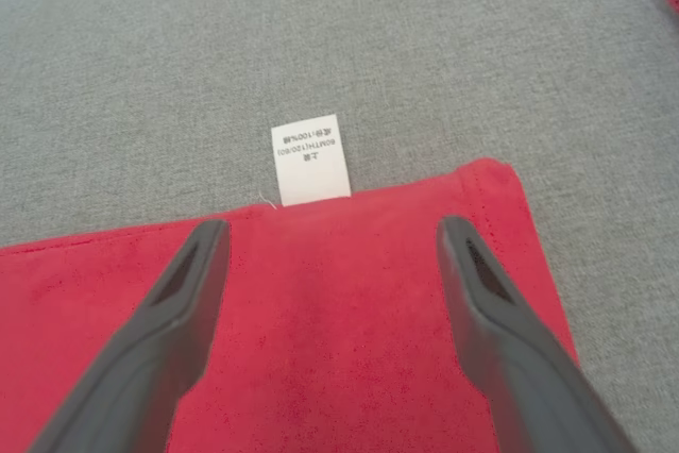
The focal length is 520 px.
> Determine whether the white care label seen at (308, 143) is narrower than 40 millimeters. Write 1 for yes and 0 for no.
1
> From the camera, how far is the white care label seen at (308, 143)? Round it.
Maybe 21 centimeters.
